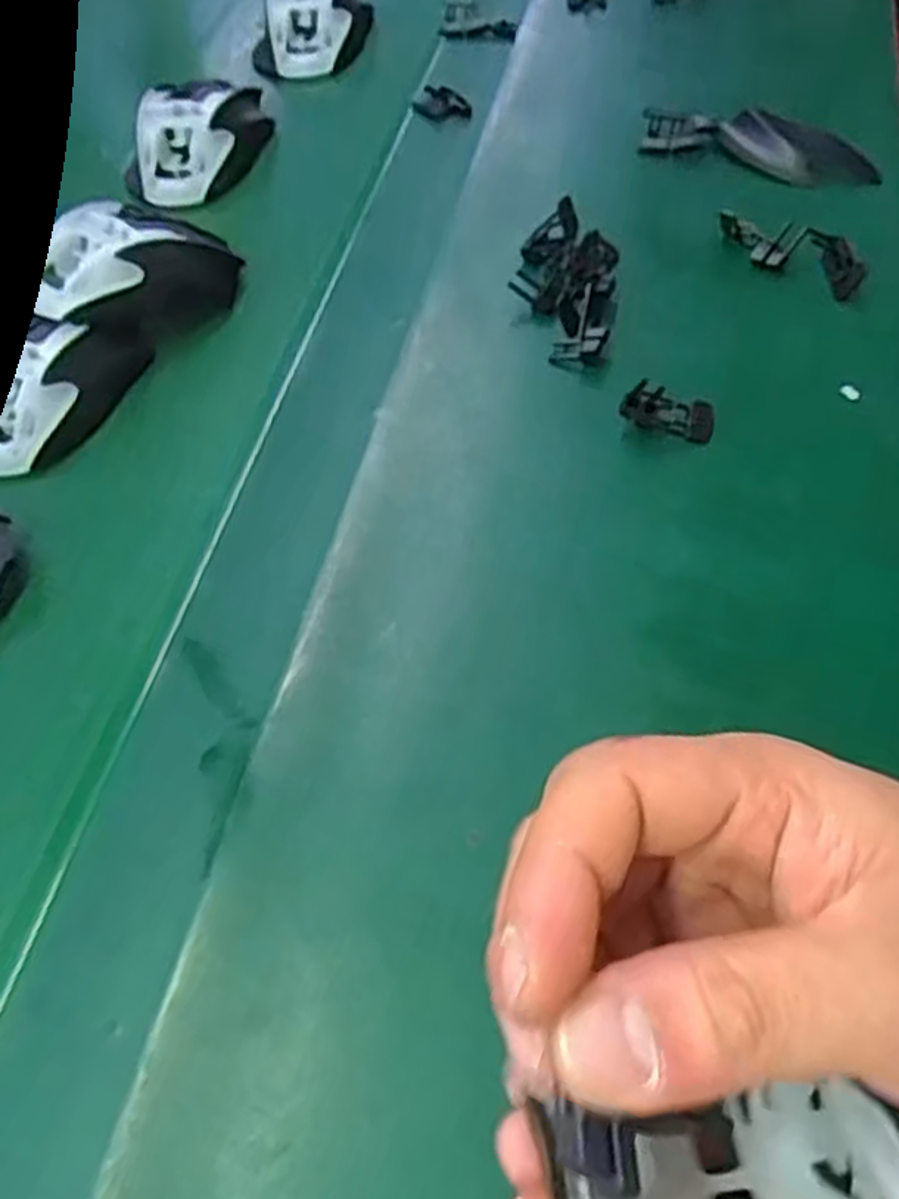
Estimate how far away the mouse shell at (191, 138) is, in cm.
55.8
